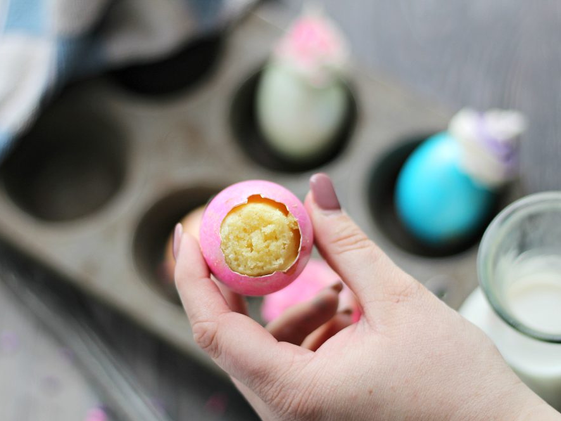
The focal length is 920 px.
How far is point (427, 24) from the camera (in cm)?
52.9
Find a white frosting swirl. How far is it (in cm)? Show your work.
Pixel: (488, 144)
Opposite edges: (478, 111), (501, 185)
Size in pixels = √((501 − 478)² + (185 − 111)²) = 77 px
Actual size ≈ 3.6 cm
Depth = focal length × actual size / size in pixels = 920 × 3.6 / 77 = 43.0 cm
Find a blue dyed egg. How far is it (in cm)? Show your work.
Pixel: (440, 193)
Opposite edges: (423, 142), (456, 240)
Size in pixels = √((456 − 423)² + (240 − 142)²) = 103 px
Actual size ≈ 5.0 cm
Depth = focal length × actual size / size in pixels = 920 × 5.0 / 103 = 44.7 cm
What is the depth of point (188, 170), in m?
0.473
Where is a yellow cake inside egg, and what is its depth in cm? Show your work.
Pixel: (259, 238)
Opposite edges: (221, 245), (298, 230)
Size in pixels = √((298 − 221)² + (245 − 230)²) = 78 px
Actual size ≈ 2.8 cm
Depth = focal length × actual size / size in pixels = 920 × 2.8 / 78 = 33.0 cm
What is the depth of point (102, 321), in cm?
48.1
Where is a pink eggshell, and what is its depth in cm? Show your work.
Pixel: (216, 241)
Opposite edges: (243, 182), (261, 295)
Size in pixels = √((261 − 243)² + (295 − 182)²) = 114 px
Actual size ≈ 4.2 cm
Depth = focal length × actual size / size in pixels = 920 × 4.2 / 114 = 33.9 cm
